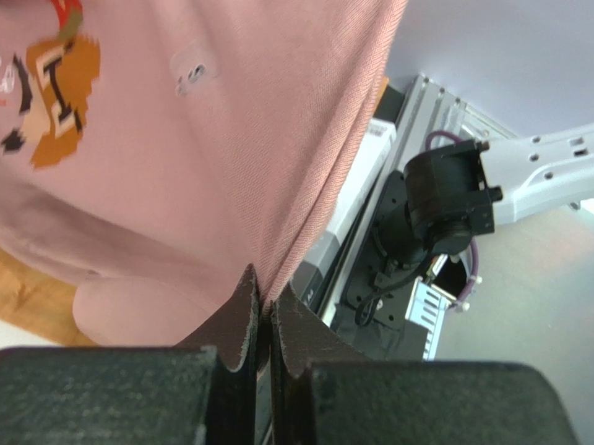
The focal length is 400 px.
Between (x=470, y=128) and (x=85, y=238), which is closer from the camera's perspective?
(x=85, y=238)

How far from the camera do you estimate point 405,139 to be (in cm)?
56.8

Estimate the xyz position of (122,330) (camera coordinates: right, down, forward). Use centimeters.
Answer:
(-13.4, 8.3, 29.8)

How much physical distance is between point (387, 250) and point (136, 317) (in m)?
0.272

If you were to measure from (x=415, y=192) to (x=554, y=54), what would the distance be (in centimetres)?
35.4

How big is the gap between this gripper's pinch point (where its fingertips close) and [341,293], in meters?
0.281

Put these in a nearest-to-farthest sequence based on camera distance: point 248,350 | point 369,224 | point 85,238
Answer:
point 248,350 < point 85,238 < point 369,224

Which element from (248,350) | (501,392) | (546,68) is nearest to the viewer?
(501,392)

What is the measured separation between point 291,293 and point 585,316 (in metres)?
0.573

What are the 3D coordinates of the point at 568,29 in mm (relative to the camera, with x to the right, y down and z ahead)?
(338, -242, 526)

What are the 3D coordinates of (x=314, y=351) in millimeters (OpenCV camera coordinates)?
(3, 25, 77)

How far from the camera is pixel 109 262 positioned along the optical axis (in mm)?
305

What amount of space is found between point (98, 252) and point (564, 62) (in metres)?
0.618

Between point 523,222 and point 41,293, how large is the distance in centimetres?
59.1

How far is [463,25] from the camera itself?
0.564 meters

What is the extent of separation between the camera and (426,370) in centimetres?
3.3

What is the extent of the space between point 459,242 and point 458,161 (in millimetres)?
72

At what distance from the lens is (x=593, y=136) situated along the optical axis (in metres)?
0.315

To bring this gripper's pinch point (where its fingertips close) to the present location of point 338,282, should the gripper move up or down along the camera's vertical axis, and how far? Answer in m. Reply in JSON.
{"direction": "down", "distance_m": 0.042}

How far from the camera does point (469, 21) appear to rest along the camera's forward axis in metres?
0.557

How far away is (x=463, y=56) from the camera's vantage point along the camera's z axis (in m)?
0.600

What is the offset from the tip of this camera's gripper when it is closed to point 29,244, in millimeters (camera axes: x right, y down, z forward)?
(-207, -3, 162)

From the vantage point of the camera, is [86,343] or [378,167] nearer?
[86,343]

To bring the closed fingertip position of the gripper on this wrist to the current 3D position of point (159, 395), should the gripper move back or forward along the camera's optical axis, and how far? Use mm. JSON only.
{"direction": "back", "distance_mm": 118}

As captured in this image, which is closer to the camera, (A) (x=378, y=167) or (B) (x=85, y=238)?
(B) (x=85, y=238)

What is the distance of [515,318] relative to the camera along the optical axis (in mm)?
495

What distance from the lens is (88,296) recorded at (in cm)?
31.1
